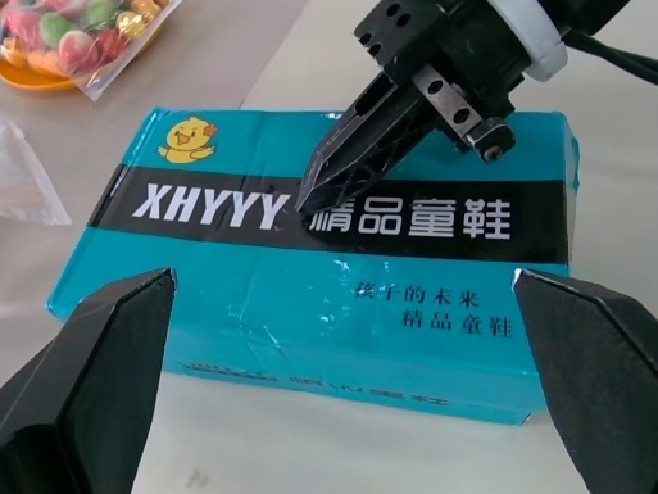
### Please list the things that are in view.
The view includes a teal box with a black band, a black robotic gripper with a cable, dark gripper fingers at the lower edges, a bag of colorful round items on an orange dish, part of another clear plastic bag, and a pale surface.

### distance the surface at <105, 253> and the surface at <488, 239>
175 millimeters

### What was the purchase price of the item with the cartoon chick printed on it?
The purchase price cannot be determined from the photograph.

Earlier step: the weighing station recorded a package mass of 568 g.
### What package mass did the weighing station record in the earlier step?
568 g

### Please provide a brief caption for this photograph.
Robotic gripper above a teal box

### How far does the shoebox near <255, 315> sit from the surface at <127, 45>?
346 millimeters

